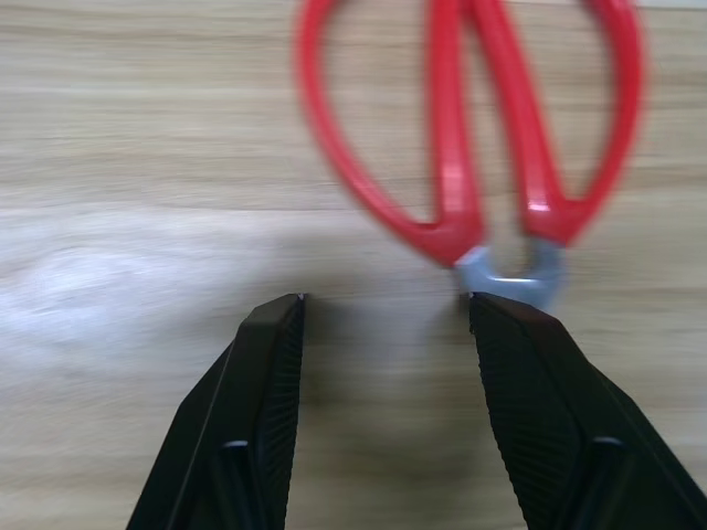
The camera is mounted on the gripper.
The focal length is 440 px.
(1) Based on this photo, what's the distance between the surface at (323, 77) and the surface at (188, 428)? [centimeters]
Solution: around 8.7 cm
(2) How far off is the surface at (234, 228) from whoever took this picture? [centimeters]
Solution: around 10.7 cm
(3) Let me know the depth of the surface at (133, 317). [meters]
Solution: around 0.104 m
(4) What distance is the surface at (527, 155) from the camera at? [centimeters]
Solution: around 10.4 cm
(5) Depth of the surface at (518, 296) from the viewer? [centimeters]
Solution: around 10.3 cm
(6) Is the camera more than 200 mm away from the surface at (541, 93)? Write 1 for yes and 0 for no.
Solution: 0
